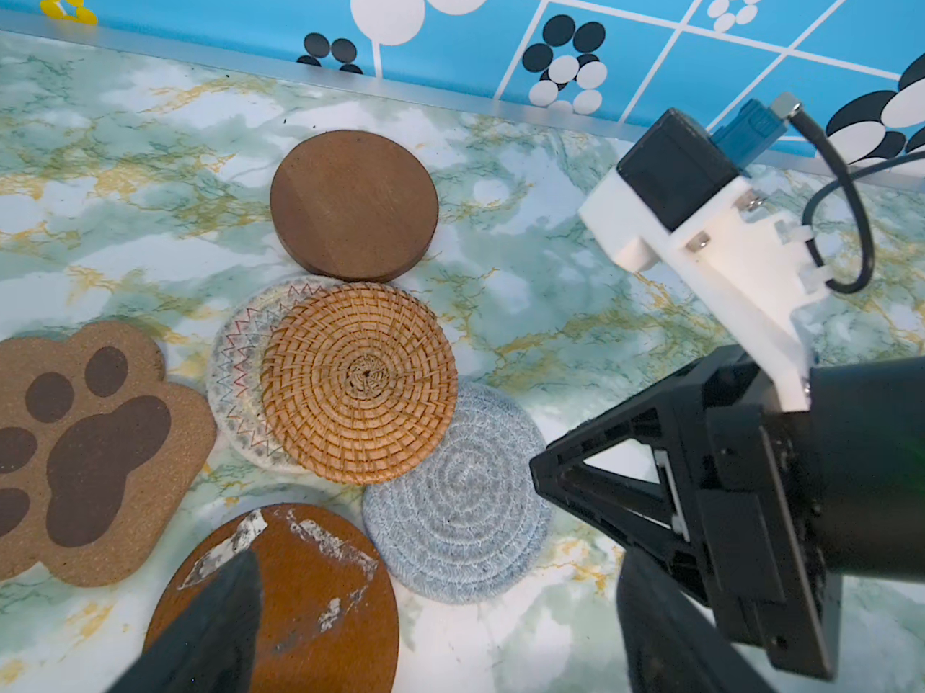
**Question:** need to line the fingers up with the brown paw, which way, left or right?
**Answer:** Left

**Question:** Tell me the sideways offset of the rattan coaster near column 357, row 359 relative to the end effector. In centimetres, please. Roughly is fine. Write numbers in words.
**Answer:** Left by four centimetres

**Question:** In your own frame, how far and which ways do you need to move to touch the scuffed brown disc near column 352, row 197? In centimetres, please. Roughly is fine. Write numbers in words.
**Answer:** Left by five centimetres, up by zero centimetres, forward by twenty-five centimetres

**Question:** Left of the end effector or right of it, where's the crochet coaster near column 458, row 521?
**Answer:** Right

